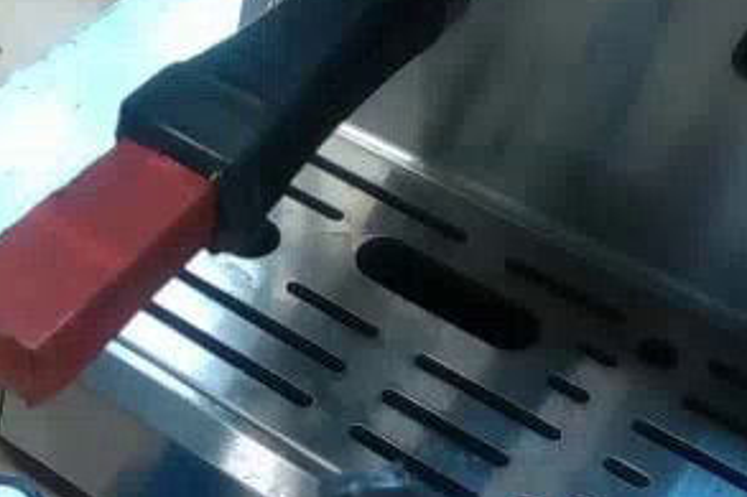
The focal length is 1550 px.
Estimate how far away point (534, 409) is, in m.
0.40
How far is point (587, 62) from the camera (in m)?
0.41
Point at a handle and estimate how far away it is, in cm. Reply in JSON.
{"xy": [291, 98], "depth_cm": 26.6}
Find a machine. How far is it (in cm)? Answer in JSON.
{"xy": [648, 123], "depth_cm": 40.8}
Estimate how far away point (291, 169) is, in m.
0.27
